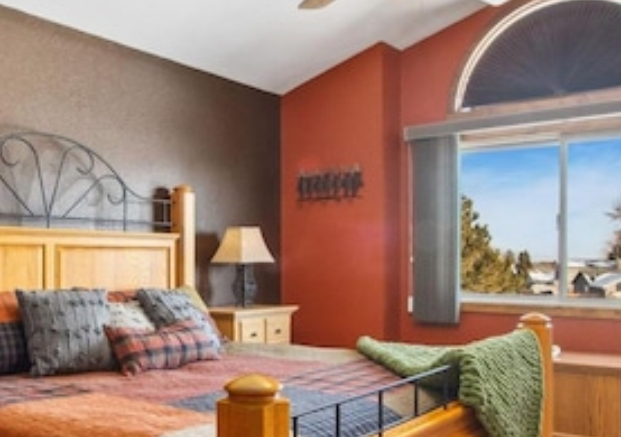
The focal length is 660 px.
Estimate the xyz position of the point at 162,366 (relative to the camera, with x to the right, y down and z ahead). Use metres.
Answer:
(-0.65, 0.66, 2.82)

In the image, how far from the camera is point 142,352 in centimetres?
279

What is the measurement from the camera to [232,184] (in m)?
4.75

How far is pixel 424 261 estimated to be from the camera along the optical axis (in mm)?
4720

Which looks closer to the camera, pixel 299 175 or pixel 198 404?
pixel 198 404

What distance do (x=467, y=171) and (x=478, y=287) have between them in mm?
831

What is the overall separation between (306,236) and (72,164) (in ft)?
6.36

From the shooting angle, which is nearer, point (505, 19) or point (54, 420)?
point (54, 420)

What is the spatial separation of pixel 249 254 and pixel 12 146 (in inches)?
61.5

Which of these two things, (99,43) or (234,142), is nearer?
(99,43)

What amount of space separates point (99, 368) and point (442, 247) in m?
2.66

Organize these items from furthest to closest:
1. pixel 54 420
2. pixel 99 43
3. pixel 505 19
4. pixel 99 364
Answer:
pixel 505 19
pixel 99 43
pixel 99 364
pixel 54 420

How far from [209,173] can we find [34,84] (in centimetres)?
135

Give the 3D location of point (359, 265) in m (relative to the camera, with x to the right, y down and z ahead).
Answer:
(0.34, 0.36, 4.84)

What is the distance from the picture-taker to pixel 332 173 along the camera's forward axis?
498 centimetres

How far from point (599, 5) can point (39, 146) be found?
3447 mm

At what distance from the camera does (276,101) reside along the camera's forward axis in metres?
5.24

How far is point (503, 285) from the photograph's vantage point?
15.3 ft

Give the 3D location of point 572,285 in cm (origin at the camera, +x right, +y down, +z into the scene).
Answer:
(170, 46, 443)

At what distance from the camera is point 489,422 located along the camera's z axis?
88.9 inches

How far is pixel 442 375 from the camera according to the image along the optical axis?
2316 mm

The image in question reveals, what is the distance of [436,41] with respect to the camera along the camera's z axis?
4868mm

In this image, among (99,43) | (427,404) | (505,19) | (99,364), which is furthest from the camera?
(505,19)
